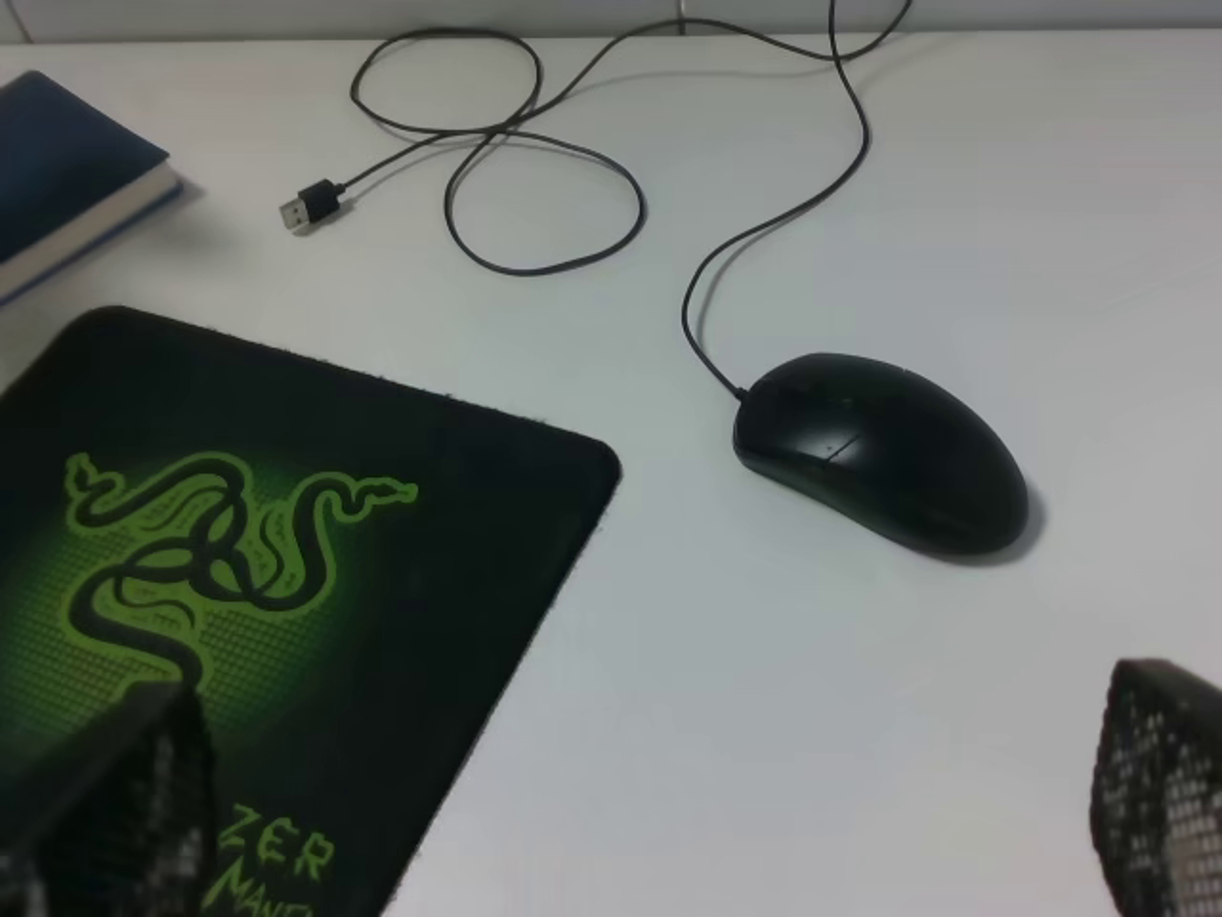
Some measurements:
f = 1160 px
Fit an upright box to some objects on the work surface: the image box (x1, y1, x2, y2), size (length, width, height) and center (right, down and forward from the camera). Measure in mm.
black computer mouse: [733, 353, 1029, 554]; [108, 54, 36]; [100, -1, 430] mm

